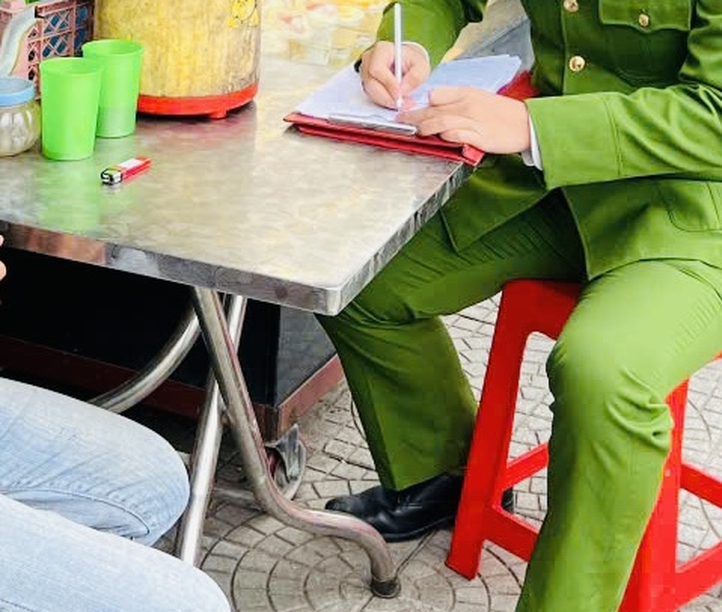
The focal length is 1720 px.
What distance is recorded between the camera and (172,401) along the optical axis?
11.3 feet

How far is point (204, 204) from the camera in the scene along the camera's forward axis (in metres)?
2.28

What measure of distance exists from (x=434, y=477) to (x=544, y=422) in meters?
0.54

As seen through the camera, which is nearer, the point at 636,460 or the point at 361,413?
the point at 636,460

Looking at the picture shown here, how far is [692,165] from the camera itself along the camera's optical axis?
278cm

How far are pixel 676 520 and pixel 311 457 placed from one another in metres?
0.92

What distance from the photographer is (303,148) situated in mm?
2532

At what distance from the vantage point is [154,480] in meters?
2.30

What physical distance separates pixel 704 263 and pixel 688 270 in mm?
35

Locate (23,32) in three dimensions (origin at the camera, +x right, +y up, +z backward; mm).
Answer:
(-497, 402, -2495)

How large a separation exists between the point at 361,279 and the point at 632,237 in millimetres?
878

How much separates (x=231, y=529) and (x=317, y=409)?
556 millimetres

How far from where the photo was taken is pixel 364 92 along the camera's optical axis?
108 inches

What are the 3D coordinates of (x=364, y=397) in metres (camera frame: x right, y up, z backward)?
(0.01, -0.17, -3.16)

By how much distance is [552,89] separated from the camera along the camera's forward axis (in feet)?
9.98

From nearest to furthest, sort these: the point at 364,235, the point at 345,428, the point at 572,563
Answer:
the point at 364,235 → the point at 572,563 → the point at 345,428

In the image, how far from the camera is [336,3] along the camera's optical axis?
4.12 metres

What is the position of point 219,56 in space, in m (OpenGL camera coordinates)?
(-0.21, 0.37, -2.55)

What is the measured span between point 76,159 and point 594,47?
99 cm

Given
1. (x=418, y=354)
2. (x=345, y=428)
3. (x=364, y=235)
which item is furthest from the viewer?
(x=345, y=428)

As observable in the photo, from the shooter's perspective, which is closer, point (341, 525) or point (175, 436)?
point (341, 525)

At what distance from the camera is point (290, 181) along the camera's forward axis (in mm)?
2394

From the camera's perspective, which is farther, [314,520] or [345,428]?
[345,428]
